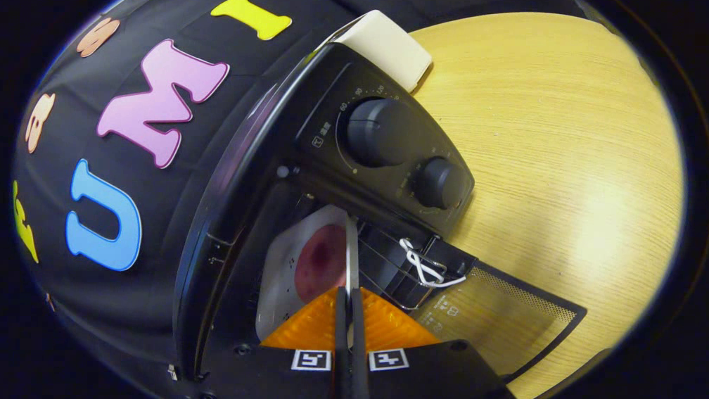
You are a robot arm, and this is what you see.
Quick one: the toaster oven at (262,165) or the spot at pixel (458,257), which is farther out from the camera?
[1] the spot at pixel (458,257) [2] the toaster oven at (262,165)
1
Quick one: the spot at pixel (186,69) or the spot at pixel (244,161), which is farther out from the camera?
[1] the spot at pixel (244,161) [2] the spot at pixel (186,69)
2
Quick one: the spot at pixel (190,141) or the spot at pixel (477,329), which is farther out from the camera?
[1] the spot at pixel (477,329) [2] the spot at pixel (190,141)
2
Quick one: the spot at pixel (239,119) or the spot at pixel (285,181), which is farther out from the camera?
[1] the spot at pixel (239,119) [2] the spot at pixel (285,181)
1
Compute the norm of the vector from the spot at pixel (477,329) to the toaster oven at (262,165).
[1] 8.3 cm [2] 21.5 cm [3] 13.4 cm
2
